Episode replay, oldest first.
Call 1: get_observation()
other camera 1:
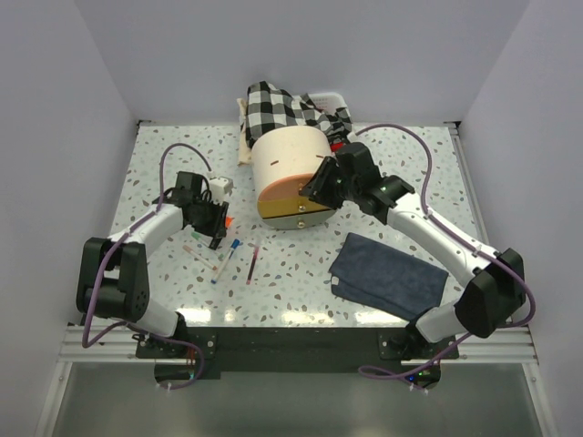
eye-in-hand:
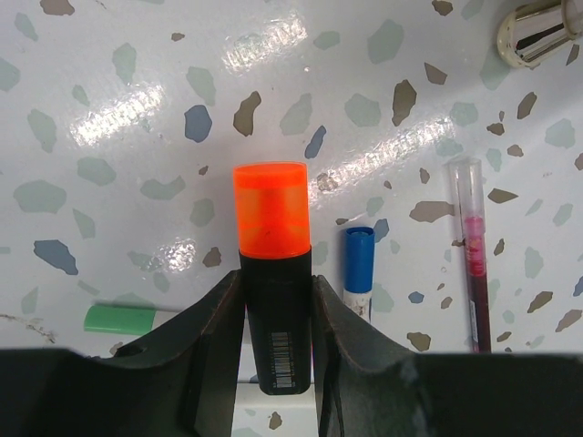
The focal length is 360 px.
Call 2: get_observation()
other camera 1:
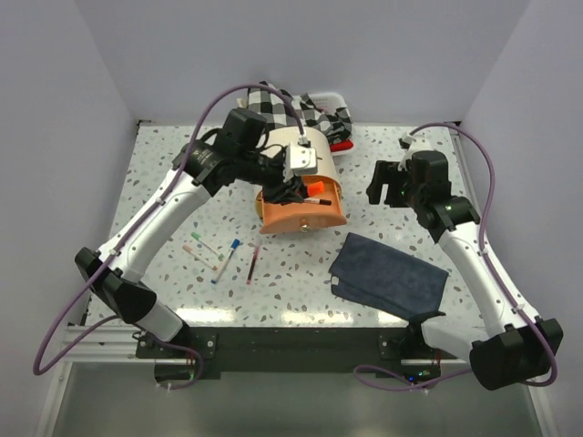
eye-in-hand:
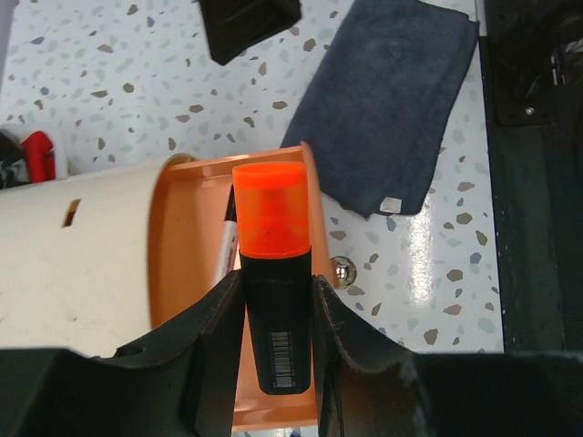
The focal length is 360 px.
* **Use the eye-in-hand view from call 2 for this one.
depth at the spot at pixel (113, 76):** 52.2 centimetres.
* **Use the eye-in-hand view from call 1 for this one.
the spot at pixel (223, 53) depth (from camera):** 14.8 centimetres.
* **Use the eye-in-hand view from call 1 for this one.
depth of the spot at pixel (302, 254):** 13.1 centimetres.
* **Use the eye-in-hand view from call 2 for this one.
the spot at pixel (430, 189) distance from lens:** 44.4 centimetres.
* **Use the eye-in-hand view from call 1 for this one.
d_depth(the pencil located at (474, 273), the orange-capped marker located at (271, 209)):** 7.4 centimetres.
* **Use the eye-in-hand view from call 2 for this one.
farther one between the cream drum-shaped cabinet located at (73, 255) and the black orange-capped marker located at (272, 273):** The cream drum-shaped cabinet.
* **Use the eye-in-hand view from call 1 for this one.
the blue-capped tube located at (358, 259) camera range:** 17.5 centimetres.
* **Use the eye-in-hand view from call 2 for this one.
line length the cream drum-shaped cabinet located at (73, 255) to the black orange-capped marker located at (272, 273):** 15.1 centimetres.
